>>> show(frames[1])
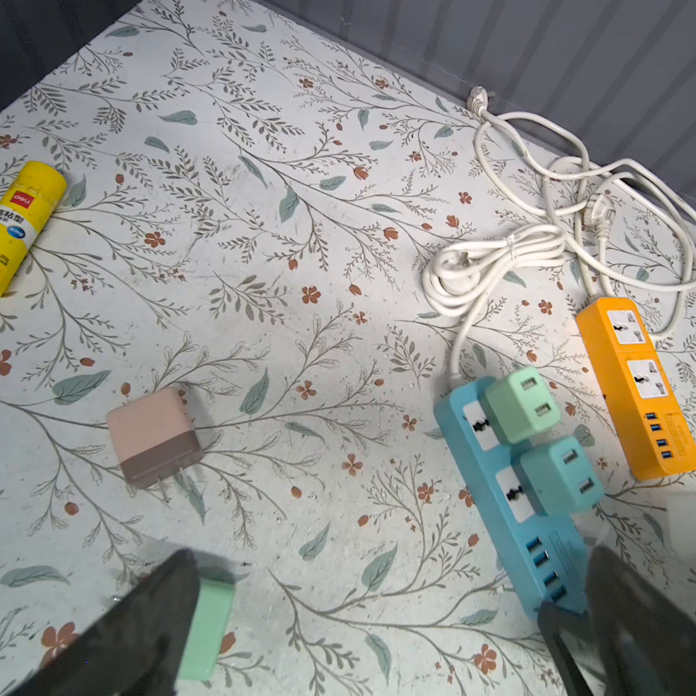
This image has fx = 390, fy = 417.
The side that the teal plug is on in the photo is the right.
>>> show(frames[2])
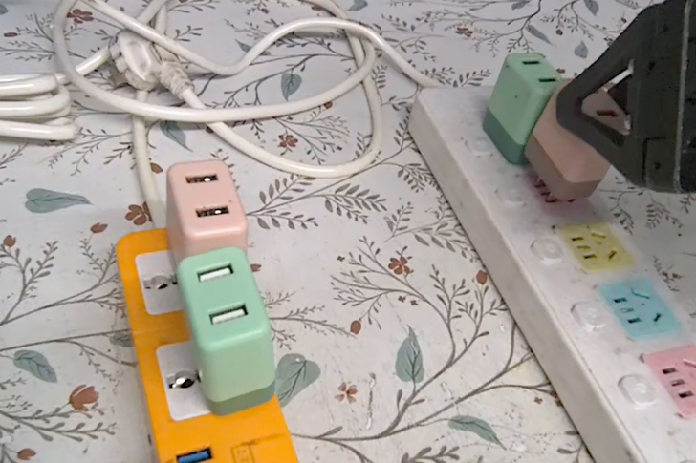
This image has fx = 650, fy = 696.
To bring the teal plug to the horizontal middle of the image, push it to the right.
